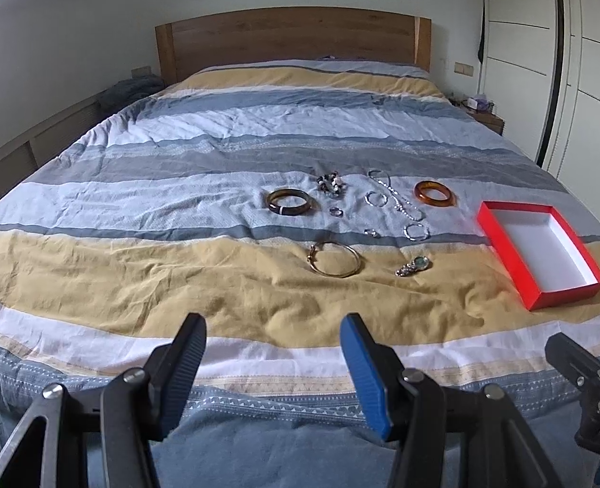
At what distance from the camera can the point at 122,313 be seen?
297mm

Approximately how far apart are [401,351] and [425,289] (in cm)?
9.9

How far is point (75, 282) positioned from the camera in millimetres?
324

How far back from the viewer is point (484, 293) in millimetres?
327

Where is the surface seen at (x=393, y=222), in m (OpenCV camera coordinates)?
(0.148, -0.034, 0.447)

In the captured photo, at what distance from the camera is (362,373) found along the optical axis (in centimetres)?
8.7

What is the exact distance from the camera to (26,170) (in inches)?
39.61

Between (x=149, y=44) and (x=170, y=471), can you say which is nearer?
(x=170, y=471)

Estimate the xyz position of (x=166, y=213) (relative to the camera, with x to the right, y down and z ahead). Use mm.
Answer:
(-221, -50, 450)

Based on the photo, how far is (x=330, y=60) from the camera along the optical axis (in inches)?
57.86

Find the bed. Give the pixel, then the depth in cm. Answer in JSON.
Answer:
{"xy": [134, 263], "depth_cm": 35.7}

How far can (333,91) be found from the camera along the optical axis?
48.63 inches

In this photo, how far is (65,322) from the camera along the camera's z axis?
0.893 feet

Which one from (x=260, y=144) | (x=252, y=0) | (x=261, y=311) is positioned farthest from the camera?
(x=252, y=0)

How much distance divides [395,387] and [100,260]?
428 mm

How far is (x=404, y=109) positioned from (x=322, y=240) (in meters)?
0.934

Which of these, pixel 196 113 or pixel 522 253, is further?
pixel 196 113

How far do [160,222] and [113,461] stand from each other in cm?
44.3
